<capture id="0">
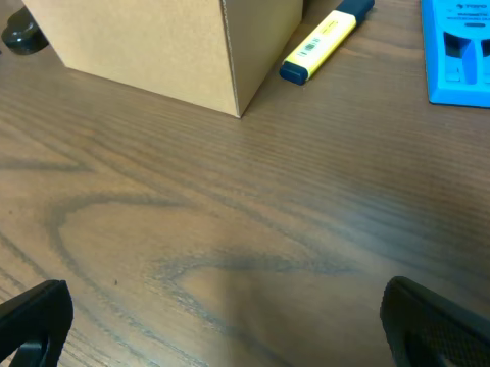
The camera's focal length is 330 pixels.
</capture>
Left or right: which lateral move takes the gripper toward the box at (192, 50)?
left
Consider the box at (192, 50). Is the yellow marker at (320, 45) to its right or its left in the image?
right
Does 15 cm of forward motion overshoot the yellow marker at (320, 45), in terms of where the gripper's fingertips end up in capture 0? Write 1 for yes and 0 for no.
0
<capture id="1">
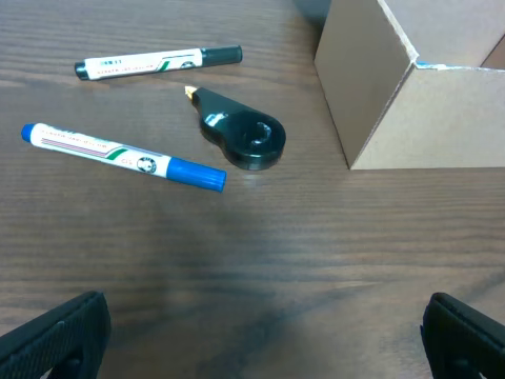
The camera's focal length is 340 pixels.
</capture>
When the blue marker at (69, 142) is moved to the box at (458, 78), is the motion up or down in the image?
up
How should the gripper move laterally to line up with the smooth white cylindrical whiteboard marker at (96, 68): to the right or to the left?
left
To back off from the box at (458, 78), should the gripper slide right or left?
left
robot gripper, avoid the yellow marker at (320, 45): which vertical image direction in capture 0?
down
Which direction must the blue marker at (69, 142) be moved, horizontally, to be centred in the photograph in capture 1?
right
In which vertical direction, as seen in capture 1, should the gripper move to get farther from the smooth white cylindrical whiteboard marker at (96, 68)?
down
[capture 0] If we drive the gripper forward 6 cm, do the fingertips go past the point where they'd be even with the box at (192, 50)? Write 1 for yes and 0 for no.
0
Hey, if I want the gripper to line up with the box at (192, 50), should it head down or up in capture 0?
up
